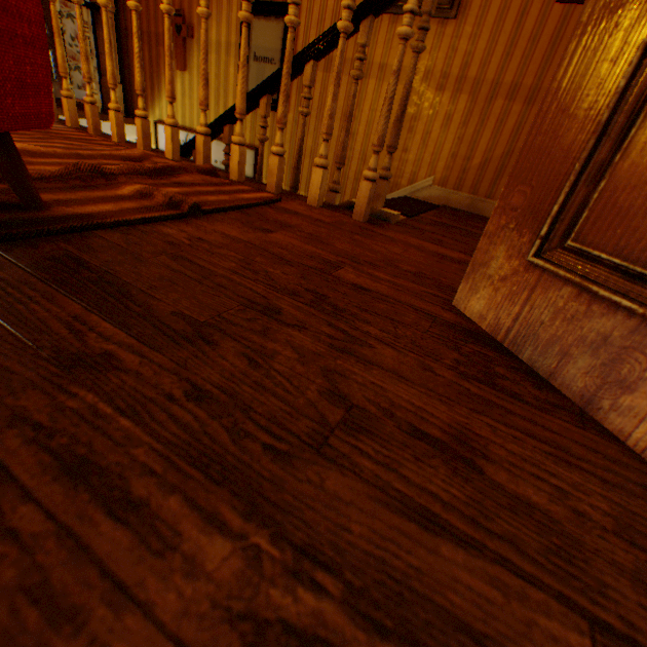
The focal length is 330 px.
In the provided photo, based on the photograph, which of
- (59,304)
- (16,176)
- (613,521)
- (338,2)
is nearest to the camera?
(613,521)

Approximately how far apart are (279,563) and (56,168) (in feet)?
6.87

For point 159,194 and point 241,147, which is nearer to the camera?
point 159,194

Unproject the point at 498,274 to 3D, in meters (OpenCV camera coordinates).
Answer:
(0.53, -0.15, 0.99)

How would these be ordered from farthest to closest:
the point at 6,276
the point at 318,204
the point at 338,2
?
the point at 338,2 → the point at 318,204 → the point at 6,276

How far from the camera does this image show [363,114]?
3.61 metres

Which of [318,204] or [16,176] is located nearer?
[16,176]

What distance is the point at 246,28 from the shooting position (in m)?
2.00

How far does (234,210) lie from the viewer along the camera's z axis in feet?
5.53

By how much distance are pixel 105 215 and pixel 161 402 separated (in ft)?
3.23

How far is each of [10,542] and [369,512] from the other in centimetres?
41

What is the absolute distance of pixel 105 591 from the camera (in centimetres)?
34

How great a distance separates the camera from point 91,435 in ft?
1.57

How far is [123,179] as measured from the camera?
1678mm

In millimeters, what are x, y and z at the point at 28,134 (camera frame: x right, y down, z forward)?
(-2036, -1306, 2280)

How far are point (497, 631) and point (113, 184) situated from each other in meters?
1.96

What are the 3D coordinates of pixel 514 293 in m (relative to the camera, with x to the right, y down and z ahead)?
(0.55, -0.09, 0.94)

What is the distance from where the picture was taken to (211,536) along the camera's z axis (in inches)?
15.6

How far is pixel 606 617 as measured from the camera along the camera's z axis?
401 millimetres

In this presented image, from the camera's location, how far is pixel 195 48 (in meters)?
4.32

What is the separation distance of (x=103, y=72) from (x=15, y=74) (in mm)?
5703

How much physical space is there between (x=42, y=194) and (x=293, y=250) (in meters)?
0.98

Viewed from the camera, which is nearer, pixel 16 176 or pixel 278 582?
pixel 278 582
